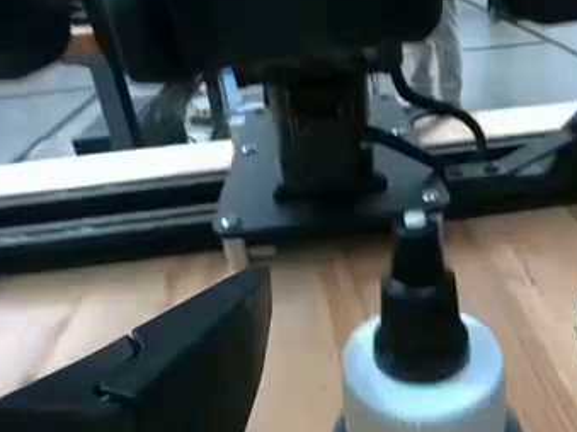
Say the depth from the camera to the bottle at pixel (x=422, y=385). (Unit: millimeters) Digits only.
82
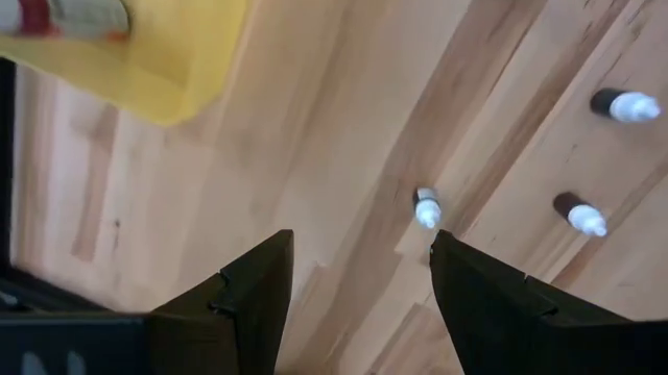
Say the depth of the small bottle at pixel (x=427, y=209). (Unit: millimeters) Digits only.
244
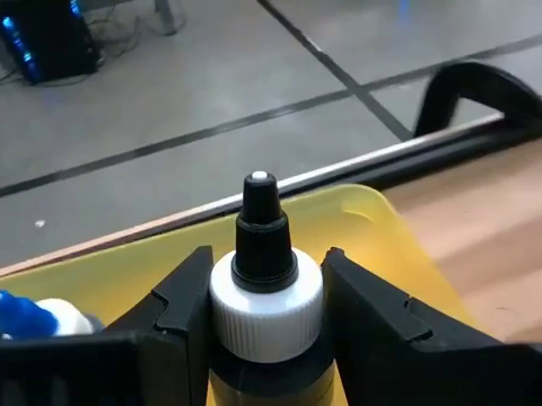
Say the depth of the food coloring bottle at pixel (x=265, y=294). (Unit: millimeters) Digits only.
81
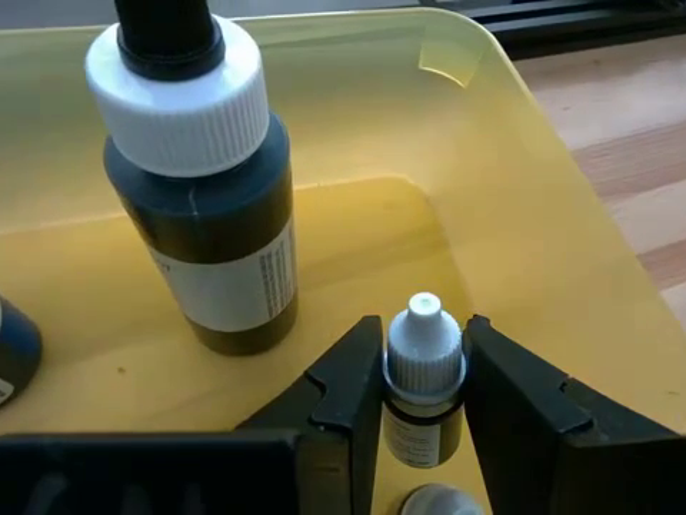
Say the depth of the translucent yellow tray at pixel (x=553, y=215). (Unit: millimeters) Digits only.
128
